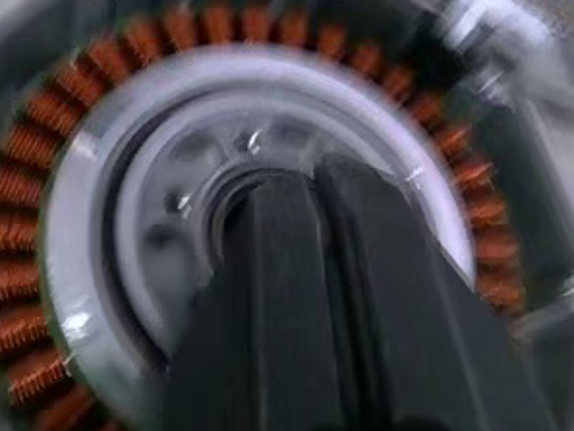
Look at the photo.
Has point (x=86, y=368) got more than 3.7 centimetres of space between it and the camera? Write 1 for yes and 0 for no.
1
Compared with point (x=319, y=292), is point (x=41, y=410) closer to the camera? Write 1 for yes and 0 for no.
0
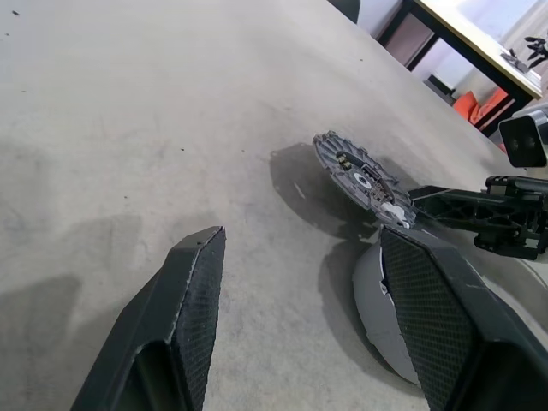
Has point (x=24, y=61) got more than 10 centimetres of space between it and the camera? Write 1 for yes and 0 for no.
1
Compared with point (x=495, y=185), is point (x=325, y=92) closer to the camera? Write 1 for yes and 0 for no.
0
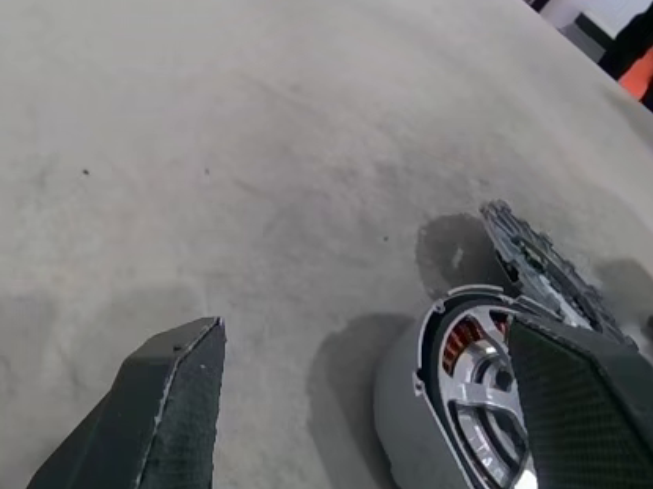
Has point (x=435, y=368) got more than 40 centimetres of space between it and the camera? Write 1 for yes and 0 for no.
0
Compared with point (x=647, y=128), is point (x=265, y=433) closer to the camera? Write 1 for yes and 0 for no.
1
